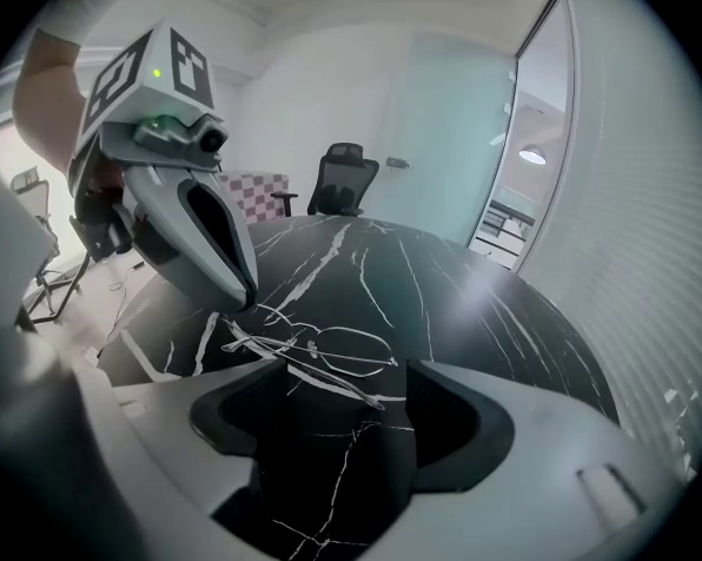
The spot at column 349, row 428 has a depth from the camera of 100 millimeters.
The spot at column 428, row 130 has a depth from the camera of 1126 millimeters.
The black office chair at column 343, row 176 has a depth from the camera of 1338 millimeters.
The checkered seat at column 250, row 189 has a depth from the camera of 1045 millimeters.
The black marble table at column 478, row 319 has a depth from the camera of 214 millimeters.
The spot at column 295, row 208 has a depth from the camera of 1918 millimeters.
